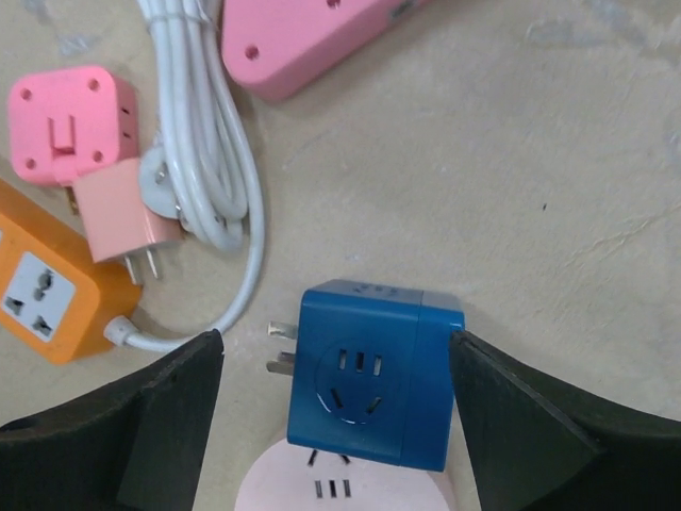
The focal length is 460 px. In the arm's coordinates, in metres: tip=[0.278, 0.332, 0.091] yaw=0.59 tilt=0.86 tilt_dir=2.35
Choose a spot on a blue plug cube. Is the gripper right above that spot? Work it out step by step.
Blue plug cube: at (371, 380)
Going straight down, the gripper lands at: (346, 336)
Error right in the picture ≈ 0.010 m
Error up in the picture ≈ -0.016 m
Picture right, in the arm's axes = (cos(yaw), sin(yaw)) = (cos(0.59), sin(0.59)) = (0.831, 0.556)
Picture up, in the arm's axes = (-sin(yaw), cos(yaw)) = (-0.556, 0.831)
Move = error right × picture right + error up × picture up = 0.010 × (0.831, 0.556) + (-0.016) × (-0.556, 0.831) = (0.017, -0.008) m
New position = tip + move = (0.278, 0.332) + (0.017, -0.008) = (0.295, 0.324) m
Distance to move = √(0.017² + (-0.008)²) = 0.019 m
Lined up (within 0.02 m)? 0.019 < 0.02, so yes
